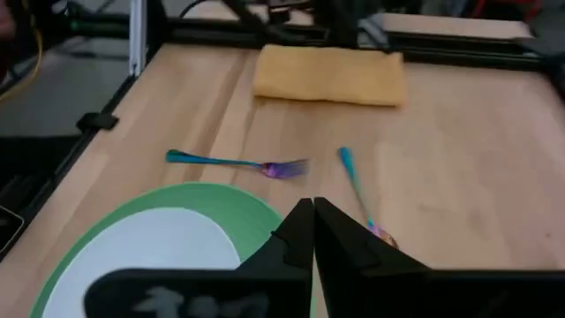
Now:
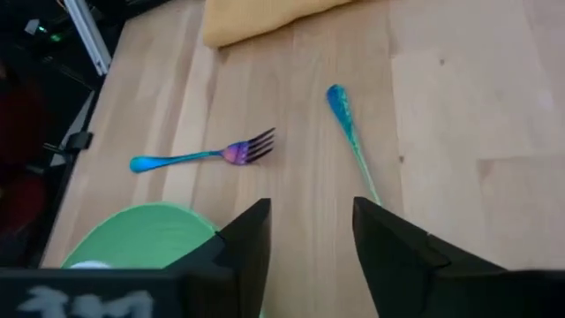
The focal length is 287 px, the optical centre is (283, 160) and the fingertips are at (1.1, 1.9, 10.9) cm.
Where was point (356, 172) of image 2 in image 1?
[355, 199]
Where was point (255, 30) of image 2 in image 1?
[294, 96]
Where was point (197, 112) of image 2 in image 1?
[235, 133]
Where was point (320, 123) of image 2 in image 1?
[332, 166]
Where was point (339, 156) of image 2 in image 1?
[345, 189]
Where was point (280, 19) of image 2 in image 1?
[311, 96]
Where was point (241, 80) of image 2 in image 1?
[275, 123]
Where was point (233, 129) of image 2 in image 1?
[268, 152]
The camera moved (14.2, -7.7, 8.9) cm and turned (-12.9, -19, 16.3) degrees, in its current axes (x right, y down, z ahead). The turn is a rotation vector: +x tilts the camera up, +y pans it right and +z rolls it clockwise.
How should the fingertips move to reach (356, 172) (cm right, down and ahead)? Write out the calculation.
In image 1: (355, 199)
Lens distortion: small
With the camera's turn undone = (355, 199) rotated by (12.9, 19, -16.3) degrees = (469, 95)
Shift in x = 469 − 356 = 113 px
Pixels from centre = 469 − 283 = 186 px
Depth = (focal length × move right − pixels from centre × move ahead) ÷ shift = (287 × 14.2 − 186 × 8.9) ÷ 113 = (4075.4 − 1655.4) ÷ 113 = 2420 ÷ 113 = 21.4 cm
Right of the camera = (x − centre x) × depth ÷ focal length = (356 − 283) × 21.4 ÷ 287 = 5.4 cm
Down from the camera = (y − centre y) × depth ÷ focal length = (172 − 160) × 21.4 ÷ 287 = 0.9 cm
From the fingertips = (right, down, depth) − fingertips = (5.4, 0.9, 21.4) − (1.1, 1.9, 10.9) = (4.3, -1.0, 10.5) cm
Would closing now pinch that exact spot? no
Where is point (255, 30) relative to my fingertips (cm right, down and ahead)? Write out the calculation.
In image 1: (294, 96)
Lens distortion: small
With the camera's turn undone = (294, 96) rotated by (12.9, 19, -16.3) degrees = (366, 2)
Shift in x = 366 − 255 = 111 px
Pixels from centre = 366 − 283 = 83 px
Depth = (focal length × move right − pixels from centre × move ahead) ÷ shift = (287 × 14.2 − 83 × 8.9) ÷ 111 = (4075.4 − 738.7) ÷ 111 = 3336.7 ÷ 111 = 30.1 cm
Right of the camera = (x − centre x) × depth ÷ focal length = (255 − 283) × 30.1 ÷ 287 = -2.9 cm
Down from the camera = (y − centre y) × depth ÷ focal length = (30 − 160) × 30.1 ÷ 287 = -13.6 cm
From the fingertips = (right, down, depth) − fingertips = (-2.9, -13.6, 30.1) − (1.1, 1.9, 10.9) = (-4.0, -15.5, 19.2) cm
Would closing now pinch that exact spot? no
